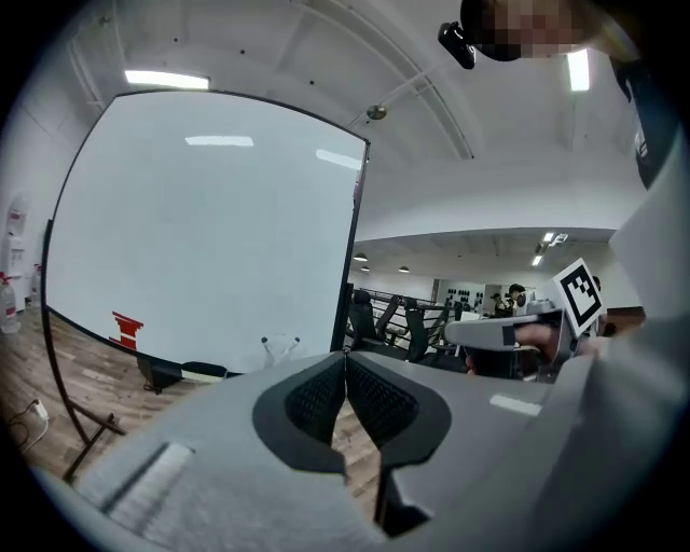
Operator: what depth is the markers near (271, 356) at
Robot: The markers near (271, 356) sits about 375 millimetres away.
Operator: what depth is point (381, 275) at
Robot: Point (381, 275) sits about 5022 millimetres away.
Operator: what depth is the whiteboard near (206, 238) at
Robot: The whiteboard near (206, 238) sits about 346 millimetres away.
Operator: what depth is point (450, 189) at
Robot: Point (450, 189) sits about 2175 millimetres away.
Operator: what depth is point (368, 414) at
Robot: Point (368, 414) sits about 77 millimetres away.
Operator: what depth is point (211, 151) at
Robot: Point (211, 151) sits about 329 millimetres away.
